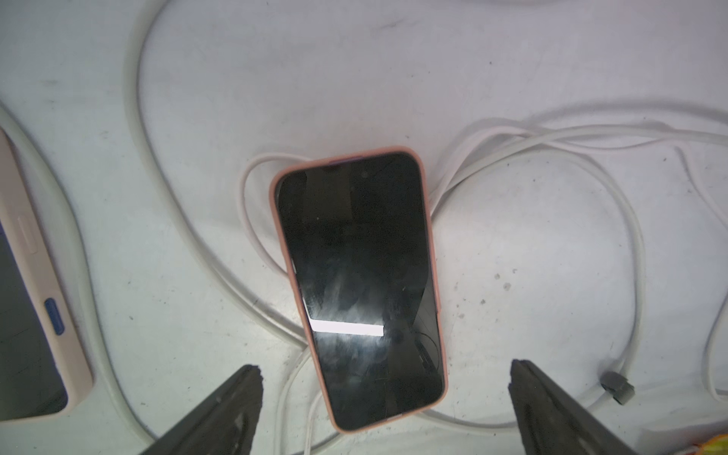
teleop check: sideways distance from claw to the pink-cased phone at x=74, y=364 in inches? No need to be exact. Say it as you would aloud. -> left by six inches
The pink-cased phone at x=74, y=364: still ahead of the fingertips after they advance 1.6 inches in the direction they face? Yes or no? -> no
